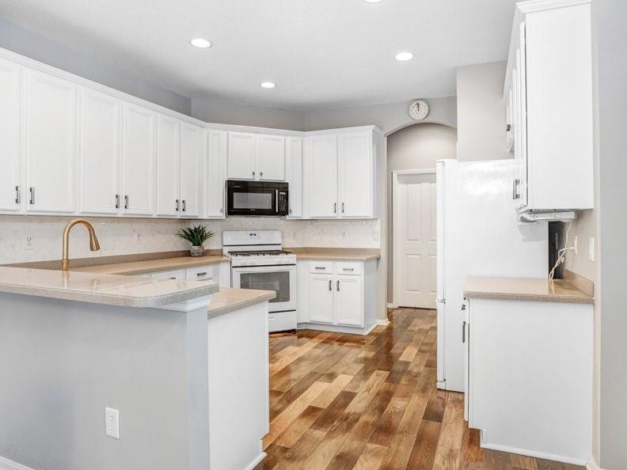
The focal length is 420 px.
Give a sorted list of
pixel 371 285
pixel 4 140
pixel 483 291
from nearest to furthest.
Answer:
pixel 483 291, pixel 4 140, pixel 371 285

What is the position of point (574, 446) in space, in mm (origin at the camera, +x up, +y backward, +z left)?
(-1074, -2100, -1326)

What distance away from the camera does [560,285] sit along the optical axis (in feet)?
8.06

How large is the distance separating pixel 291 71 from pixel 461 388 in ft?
10.5

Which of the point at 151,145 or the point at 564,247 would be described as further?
the point at 151,145

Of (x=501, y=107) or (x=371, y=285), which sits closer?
(x=501, y=107)

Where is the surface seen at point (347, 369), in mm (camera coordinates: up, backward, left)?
(-1130, -3528, -294)

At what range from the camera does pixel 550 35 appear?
6.69 feet

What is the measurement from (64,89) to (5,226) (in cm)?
110

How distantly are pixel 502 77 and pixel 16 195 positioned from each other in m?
3.96

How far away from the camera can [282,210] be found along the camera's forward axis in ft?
16.4

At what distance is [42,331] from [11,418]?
1.70ft

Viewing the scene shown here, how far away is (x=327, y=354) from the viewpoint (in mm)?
3980

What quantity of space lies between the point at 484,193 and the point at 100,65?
3.46 meters

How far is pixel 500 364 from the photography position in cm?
223

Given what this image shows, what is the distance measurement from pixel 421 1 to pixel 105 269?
3.15 metres

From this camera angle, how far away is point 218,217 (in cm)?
478

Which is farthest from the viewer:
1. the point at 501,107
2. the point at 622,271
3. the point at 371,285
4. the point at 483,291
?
the point at 371,285

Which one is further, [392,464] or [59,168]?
[59,168]

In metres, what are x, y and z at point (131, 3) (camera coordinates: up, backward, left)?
(1.55, -2.80, 1.22)

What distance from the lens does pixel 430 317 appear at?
17.9 feet

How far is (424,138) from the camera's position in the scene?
571 cm

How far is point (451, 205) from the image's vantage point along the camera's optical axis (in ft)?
9.81
